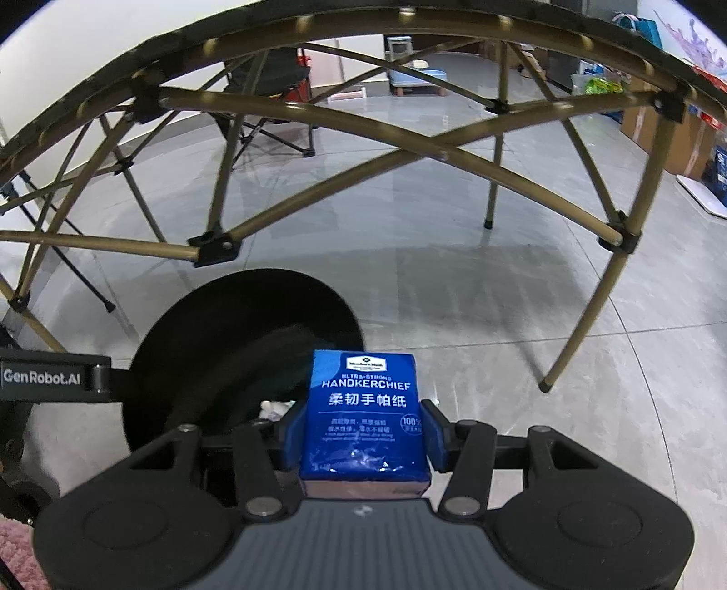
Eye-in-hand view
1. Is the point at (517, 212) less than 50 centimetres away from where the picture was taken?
nope
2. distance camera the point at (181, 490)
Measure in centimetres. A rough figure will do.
approximately 6 centimetres
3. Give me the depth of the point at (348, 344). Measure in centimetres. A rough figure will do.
approximately 31 centimetres
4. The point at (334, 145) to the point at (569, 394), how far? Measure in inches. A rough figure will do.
approximately 43 inches
